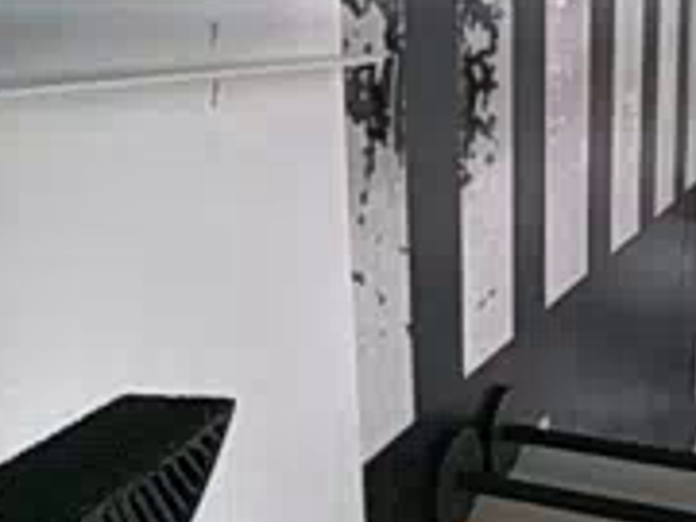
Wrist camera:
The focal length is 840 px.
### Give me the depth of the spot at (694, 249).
6.02 metres

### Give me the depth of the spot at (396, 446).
2.37 metres

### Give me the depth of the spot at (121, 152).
0.49 metres

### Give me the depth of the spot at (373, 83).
2.07 metres

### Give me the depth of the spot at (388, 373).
2.28 metres

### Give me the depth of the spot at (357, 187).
2.07 metres

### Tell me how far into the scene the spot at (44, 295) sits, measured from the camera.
0.46 metres

